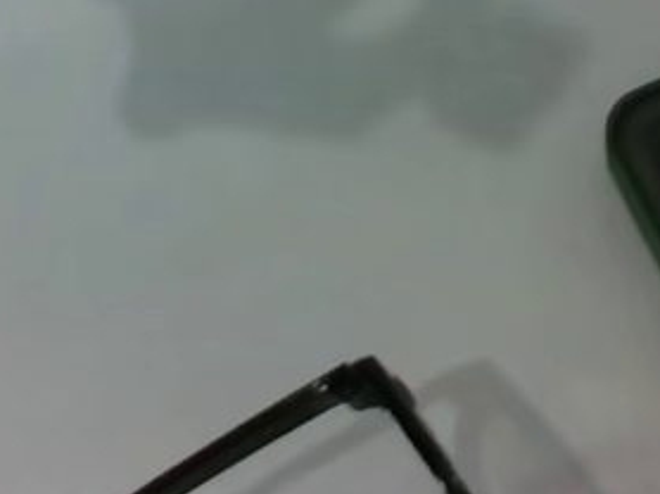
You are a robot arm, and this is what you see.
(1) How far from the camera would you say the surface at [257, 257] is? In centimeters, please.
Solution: ~28.7 cm
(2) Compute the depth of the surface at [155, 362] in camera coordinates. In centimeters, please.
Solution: ~28.4 cm
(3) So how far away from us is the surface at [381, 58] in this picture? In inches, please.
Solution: ~11.6 in
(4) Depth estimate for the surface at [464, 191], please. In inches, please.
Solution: ~11.2 in
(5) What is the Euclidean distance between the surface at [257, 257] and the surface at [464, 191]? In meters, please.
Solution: ~0.043 m
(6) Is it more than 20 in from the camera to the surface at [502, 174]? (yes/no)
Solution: no
